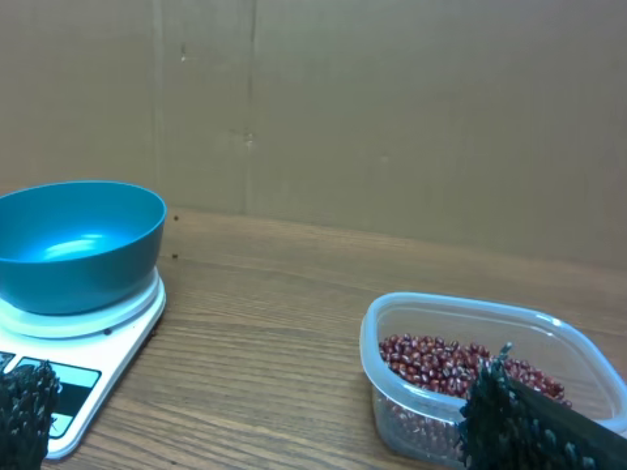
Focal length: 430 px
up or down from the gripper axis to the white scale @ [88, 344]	down
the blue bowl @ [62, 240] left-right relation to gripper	left
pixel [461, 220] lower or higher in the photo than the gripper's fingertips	higher
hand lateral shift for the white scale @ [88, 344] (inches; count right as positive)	-5.6
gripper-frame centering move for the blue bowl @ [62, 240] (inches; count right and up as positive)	[-8.4, -4.6]
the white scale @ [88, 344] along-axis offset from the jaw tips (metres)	0.196
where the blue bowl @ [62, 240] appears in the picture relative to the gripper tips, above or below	above
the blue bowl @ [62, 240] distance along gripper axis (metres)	0.321
